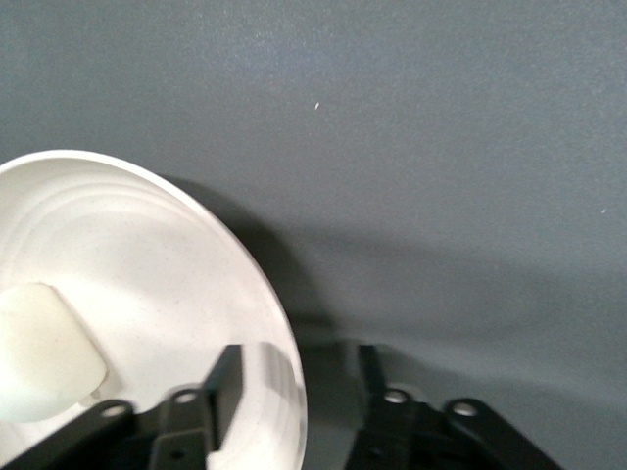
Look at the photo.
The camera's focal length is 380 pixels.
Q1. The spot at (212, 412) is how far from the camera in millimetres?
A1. 122 mm

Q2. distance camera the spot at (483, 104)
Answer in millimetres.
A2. 134 mm

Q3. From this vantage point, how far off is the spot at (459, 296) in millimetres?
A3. 149 mm

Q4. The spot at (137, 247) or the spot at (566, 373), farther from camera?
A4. the spot at (137, 247)

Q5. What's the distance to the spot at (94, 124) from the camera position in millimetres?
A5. 175 mm

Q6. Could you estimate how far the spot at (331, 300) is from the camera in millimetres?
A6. 163 mm

